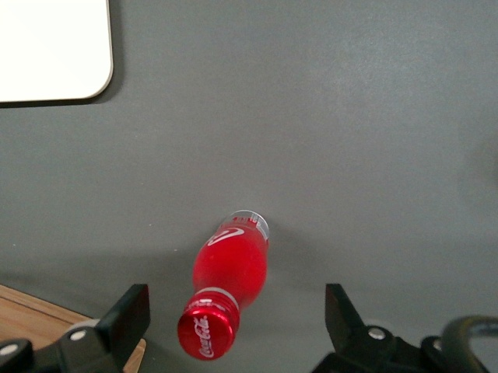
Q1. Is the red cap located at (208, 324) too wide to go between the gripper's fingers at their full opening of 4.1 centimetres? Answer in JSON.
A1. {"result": false}

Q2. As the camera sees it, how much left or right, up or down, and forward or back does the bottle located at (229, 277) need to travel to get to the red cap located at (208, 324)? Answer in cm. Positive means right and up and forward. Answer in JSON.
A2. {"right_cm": -0.6, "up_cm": -0.9, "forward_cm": -3.8}

